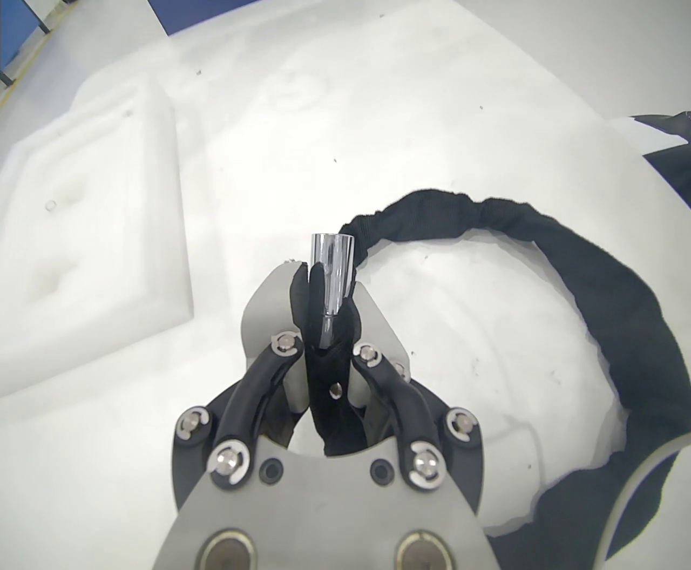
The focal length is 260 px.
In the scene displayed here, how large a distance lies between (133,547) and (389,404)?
18.4 cm

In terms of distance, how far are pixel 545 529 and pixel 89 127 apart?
498 millimetres

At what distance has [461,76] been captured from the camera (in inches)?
9.58

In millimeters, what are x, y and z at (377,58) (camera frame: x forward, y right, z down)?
(279, 52, -262)

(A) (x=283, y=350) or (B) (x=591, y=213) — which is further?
(B) (x=591, y=213)

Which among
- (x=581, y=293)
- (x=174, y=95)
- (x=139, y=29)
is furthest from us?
(x=139, y=29)

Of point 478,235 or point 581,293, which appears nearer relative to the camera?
point 581,293

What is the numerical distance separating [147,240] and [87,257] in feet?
0.198

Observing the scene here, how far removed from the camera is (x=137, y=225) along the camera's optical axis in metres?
0.176

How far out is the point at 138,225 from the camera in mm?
176

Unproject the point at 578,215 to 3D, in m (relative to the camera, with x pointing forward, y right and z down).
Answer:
(0.166, 0.169, -0.051)

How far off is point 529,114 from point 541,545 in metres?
0.297

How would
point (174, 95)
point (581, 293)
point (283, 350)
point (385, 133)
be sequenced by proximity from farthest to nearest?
point (174, 95)
point (385, 133)
point (581, 293)
point (283, 350)

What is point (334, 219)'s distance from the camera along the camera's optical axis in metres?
0.199

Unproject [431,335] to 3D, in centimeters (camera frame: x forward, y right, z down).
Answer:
(15.3, 6.0, 2.7)

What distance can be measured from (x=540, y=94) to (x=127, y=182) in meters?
0.373

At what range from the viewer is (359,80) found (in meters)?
0.268

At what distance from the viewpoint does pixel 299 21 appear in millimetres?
349

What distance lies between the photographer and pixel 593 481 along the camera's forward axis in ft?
0.350

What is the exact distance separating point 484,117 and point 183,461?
0.301 m

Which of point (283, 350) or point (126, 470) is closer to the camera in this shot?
point (283, 350)

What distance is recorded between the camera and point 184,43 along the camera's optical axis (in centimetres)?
39.3

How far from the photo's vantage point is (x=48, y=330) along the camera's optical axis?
15.8cm
